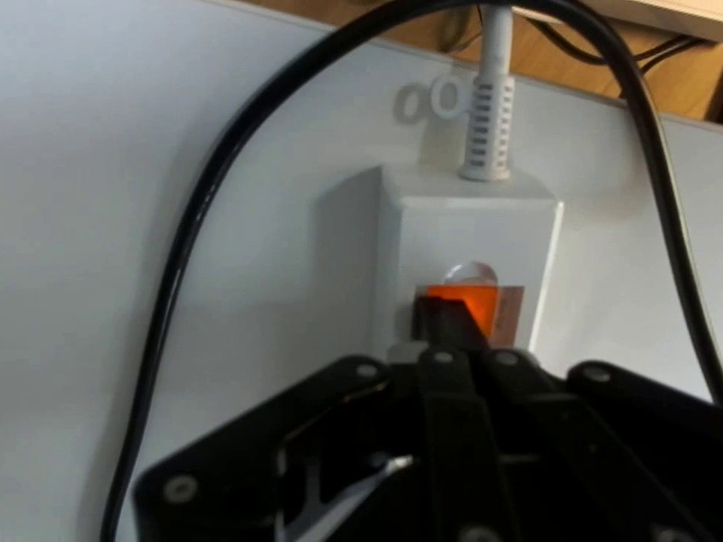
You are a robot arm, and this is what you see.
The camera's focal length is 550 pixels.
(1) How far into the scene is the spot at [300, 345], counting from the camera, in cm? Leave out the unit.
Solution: 21.8
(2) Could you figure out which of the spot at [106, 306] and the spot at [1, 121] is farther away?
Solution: spot at [106, 306]
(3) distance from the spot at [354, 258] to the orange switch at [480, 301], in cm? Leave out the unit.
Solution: 5.2
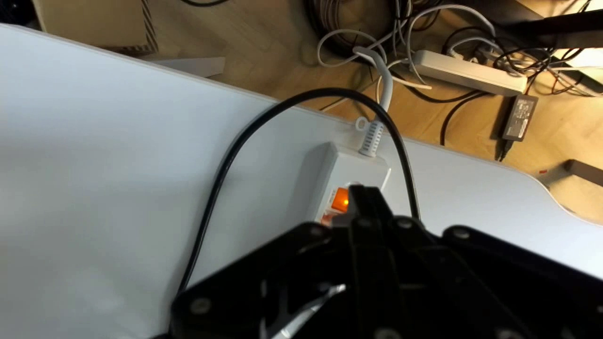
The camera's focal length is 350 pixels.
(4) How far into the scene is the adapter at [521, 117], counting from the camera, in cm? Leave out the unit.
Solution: 103.4
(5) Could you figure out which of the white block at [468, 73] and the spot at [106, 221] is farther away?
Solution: white block at [468, 73]
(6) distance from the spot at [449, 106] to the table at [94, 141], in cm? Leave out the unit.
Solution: 98.4
